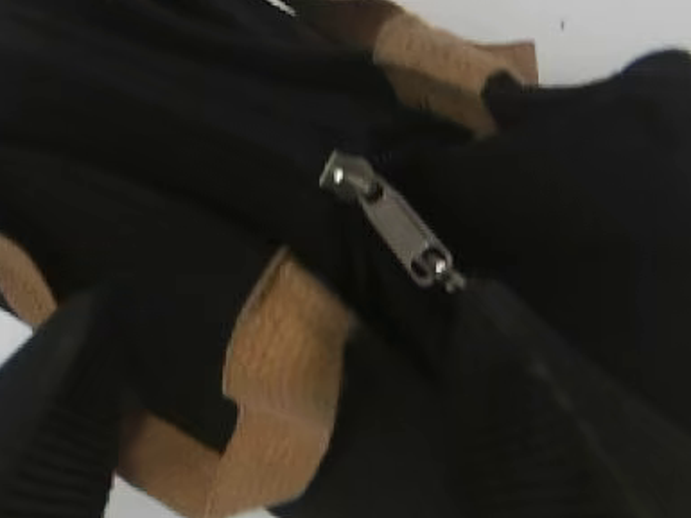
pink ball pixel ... Not in view.
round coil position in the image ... Not in frame.
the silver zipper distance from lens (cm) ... 19.0
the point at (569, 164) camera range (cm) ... 19.4
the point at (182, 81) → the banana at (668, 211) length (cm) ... Not visible.
